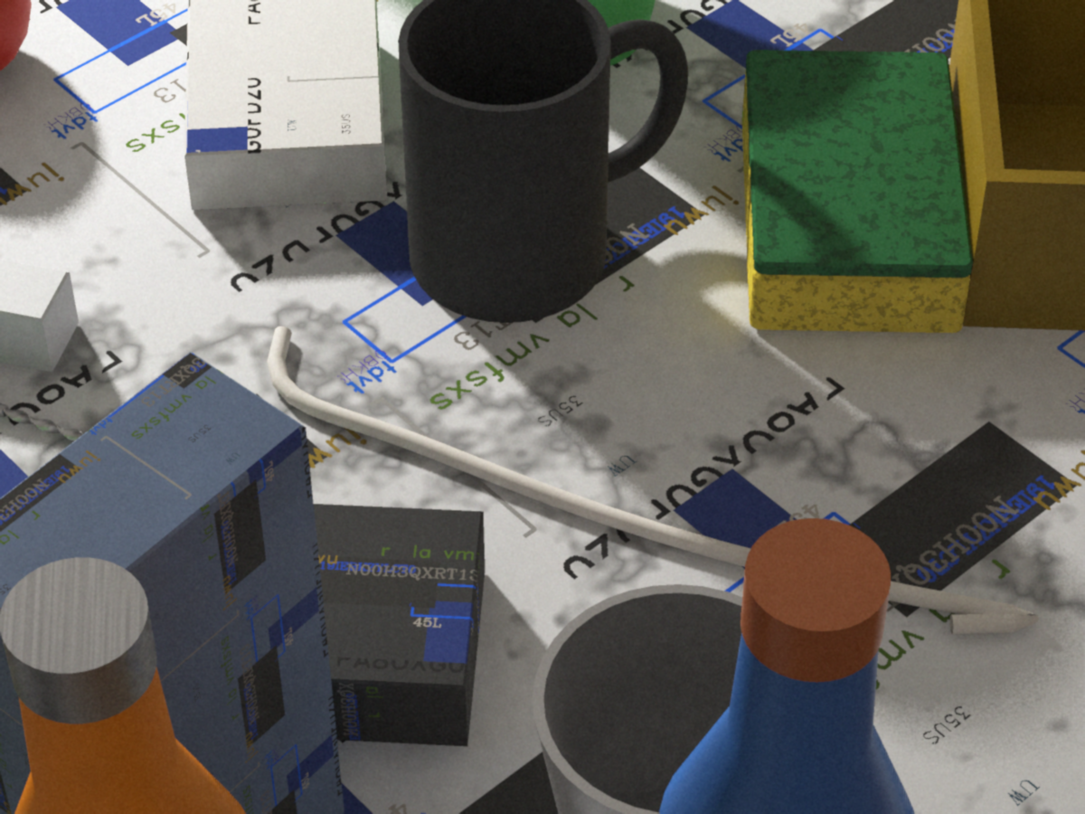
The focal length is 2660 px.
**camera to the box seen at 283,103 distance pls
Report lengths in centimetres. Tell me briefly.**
Close to 95.8cm.

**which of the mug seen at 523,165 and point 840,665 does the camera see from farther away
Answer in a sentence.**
The mug seen at 523,165 is deeper.

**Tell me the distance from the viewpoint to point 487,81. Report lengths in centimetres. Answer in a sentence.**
It's about 92.7cm away.

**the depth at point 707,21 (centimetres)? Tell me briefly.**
Roughly 103.2cm.

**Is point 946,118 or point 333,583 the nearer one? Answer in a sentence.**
It looks like point 333,583 is nearer.

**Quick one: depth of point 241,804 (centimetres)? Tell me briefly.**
72.9cm from the camera.

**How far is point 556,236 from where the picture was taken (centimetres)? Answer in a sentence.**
Point 556,236 sits about 89.7cm away.

